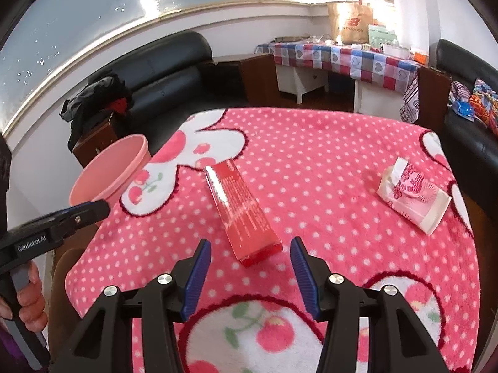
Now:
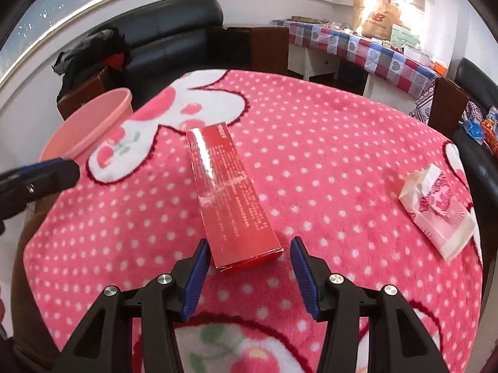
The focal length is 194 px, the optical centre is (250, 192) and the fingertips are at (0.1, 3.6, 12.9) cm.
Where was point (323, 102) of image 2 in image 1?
[308, 126]
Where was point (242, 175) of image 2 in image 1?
[249, 195]
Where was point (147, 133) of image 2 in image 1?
[169, 173]
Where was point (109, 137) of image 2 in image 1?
[136, 178]
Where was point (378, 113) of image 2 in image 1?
[356, 124]
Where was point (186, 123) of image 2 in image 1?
[200, 161]
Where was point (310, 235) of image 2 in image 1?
[305, 231]
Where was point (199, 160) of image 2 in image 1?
[215, 190]
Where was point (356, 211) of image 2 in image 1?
[340, 208]
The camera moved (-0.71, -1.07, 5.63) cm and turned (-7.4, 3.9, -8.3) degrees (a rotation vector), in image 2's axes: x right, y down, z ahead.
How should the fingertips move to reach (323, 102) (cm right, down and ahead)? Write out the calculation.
In image 1: (308, 126)
Lens distortion: too large to triangulate
Depth ≈ 23.7 cm
Right of the camera ≈ 10.3 cm
Down from the camera ≈ -12.5 cm
From the fingertips = (right, down, depth) − fingertips = (10.3, -12.5, 23.7) − (0.1, 3.6, 12.9) = (10.2, -16.1, 10.8) cm
Between the fingers? no
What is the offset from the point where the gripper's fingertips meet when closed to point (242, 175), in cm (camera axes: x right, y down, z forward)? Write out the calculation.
In image 1: (249, 195)
Lens distortion: small
With the camera's turn undone = (249, 195) rotated by (7.4, -3.9, 8.3) degrees = (237, 169)
Disparity in y = 169 − 175 = -6 px, too small to triangulate
Depth ≈ 14.1 cm
Right of the camera = (x − centre x) × depth ÷ focal length = (242 − 250) × 14.1 ÷ 194 = -0.6 cm
Down from the camera = (y − centre y) × depth ÷ focal length = (175 − 192) × 14.1 ÷ 194 = -1.2 cm
From the fingertips = (right, down, depth) − fingertips = (-0.6, -1.2, 14.1) − (0.1, 3.6, 12.9) = (-0.7, -4.8, 1.2) cm
Between the fingers? no
